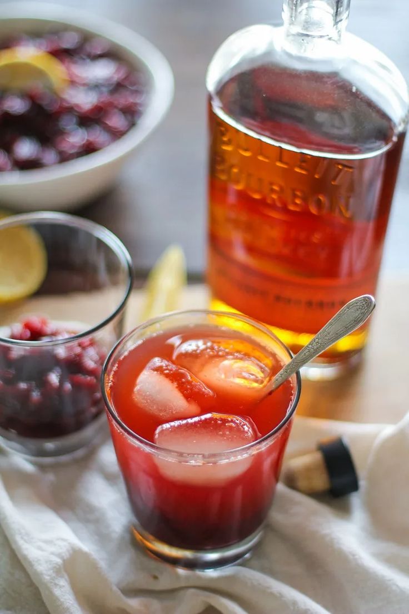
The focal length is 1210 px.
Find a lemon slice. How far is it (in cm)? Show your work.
Position in the image: (165, 283)
Endpoints: (153, 317), (179, 246)
Apparent size = √((179 − 153)² + (317 − 246)²) = 76 px
Physical size ≈ 4.3 cm
Distance = focal length × physical size ÷ apparent size = 1210 × 4.3 ÷ 76 = 68.5 cm
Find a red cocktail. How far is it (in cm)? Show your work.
Position in the image: (199, 432)
Endpoints: (196, 311), (202, 567)
Apparent size = √((202 − 196)² + (567 − 311)²) = 256 px
Physical size ≈ 11.4 cm
Distance = focal length × physical size ÷ apparent size = 1210 × 11.4 ÷ 256 = 53.9 cm
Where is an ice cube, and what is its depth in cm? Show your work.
Position in the image: (205, 442)
Endpoints: (155, 457), (256, 437)
Apparent size = √((256 − 155)² + (457 − 437)²) = 103 px
Physical size ≈ 4.4 cm
Distance = focal length × physical size ÷ apparent size = 1210 × 4.4 ÷ 103 = 51.7 cm
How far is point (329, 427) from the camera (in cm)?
60.7
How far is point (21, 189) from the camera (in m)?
0.70
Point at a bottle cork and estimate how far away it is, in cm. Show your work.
Position in the image: (323, 470)
Endpoints: (282, 476), (354, 465)
Apparent size = √((354 − 282)² + (476 − 465)²) = 73 px
Physical size ≈ 3.5 cm
Distance = focal length × physical size ÷ apparent size = 1210 × 3.5 ÷ 73 = 58.0 cm
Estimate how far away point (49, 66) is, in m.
0.80
